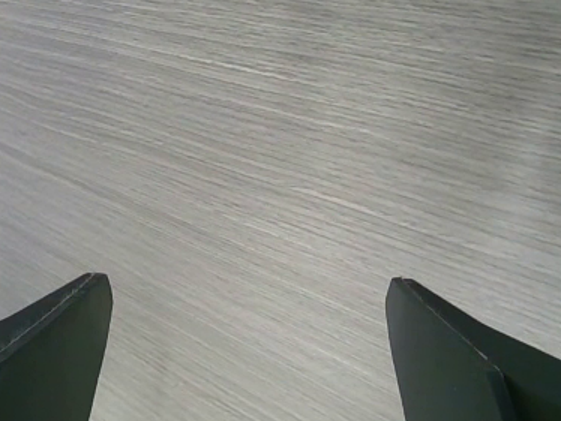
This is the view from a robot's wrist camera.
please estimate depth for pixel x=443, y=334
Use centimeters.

10.6

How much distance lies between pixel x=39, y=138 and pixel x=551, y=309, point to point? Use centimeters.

34.1

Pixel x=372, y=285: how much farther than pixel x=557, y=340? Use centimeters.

4.3

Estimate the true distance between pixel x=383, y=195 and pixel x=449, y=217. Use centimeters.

3.1

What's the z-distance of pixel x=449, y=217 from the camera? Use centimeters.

25.4

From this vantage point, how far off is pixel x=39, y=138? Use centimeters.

41.1

